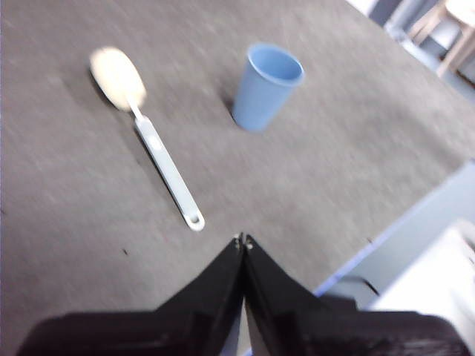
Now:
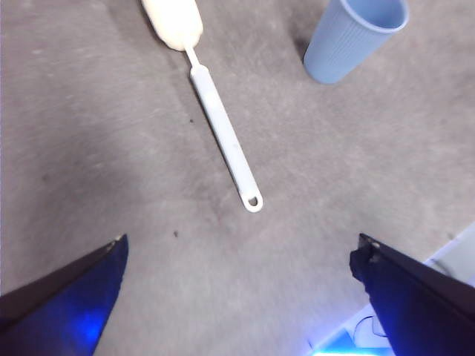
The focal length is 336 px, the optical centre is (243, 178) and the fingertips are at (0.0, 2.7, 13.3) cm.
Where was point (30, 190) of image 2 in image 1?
out of view
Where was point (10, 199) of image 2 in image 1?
out of view
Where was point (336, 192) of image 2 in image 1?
[268, 211]
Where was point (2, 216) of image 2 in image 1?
out of view
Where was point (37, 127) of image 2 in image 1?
out of view
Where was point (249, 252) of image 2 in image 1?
[193, 263]
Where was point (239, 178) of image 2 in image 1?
[182, 203]
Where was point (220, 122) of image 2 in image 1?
[163, 160]
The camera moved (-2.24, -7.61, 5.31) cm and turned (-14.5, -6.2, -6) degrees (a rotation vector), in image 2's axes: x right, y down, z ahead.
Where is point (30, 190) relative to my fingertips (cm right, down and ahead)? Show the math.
Match in image 1: out of view, so can't triangulate
Estimated depth ≈ 28.8 cm
Right of the camera ≈ -18.1 cm
Down from the camera ≈ 1.1 cm
Offset = (right, down, depth) - fingertips = (-18.1, 1.1, 28.8) - (0.0, 2.7, 13.3) = (-18.1, -1.6, 15.5) cm
Between the fingers? no
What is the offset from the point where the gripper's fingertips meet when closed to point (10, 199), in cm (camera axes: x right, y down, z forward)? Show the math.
Match in image 1: out of view, so can't triangulate
Estimated depth ≈ 28.2 cm
Right of the camera ≈ -19.4 cm
Down from the camera ≈ 1.8 cm
Offset = (right, down, depth) - fingertips = (-19.4, 1.8, 28.2) - (0.0, 2.7, 13.3) = (-19.4, -0.9, 14.9) cm
Between the fingers? no
